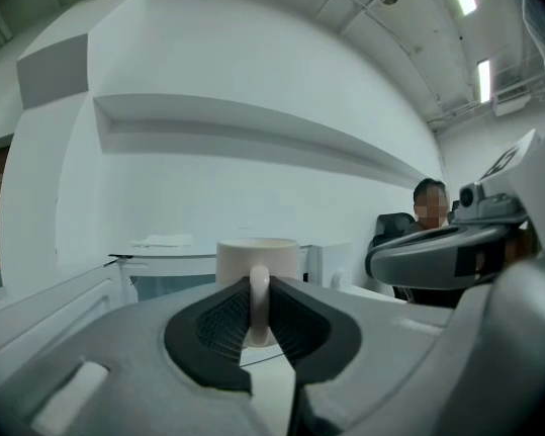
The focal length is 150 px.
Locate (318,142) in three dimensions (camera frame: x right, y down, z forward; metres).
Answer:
(0.257, -0.414, 0.767)

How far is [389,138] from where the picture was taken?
91.4 cm

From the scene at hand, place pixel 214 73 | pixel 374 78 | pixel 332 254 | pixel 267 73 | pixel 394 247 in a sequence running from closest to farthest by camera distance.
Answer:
pixel 394 247 < pixel 332 254 < pixel 214 73 < pixel 267 73 < pixel 374 78

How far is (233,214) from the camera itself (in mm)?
588

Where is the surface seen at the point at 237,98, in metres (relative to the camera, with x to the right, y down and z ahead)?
(-0.121, -0.420, 0.435)

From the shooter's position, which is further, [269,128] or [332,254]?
[269,128]

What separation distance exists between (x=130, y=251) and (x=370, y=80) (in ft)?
6.15

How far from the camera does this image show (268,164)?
2.157ft

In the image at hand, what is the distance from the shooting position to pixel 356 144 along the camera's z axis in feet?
2.54

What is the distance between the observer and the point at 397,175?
1.25 m

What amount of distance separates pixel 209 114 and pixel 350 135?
0.68 meters

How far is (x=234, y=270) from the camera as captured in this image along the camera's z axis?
0.12m

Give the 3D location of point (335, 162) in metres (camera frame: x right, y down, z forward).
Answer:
(0.379, -0.326, 0.844)

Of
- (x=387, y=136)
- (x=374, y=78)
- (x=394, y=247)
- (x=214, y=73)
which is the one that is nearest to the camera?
(x=394, y=247)

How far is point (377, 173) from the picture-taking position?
106.0 centimetres

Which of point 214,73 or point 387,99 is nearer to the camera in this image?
point 214,73

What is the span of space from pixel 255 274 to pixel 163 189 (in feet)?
1.81

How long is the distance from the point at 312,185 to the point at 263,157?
294 millimetres

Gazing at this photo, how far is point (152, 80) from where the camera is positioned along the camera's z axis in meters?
0.30

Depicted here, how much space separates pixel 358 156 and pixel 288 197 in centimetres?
67.6

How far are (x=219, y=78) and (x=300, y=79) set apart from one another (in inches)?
16.21

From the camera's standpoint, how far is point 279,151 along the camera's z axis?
0.68m

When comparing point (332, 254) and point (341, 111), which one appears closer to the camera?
point (332, 254)
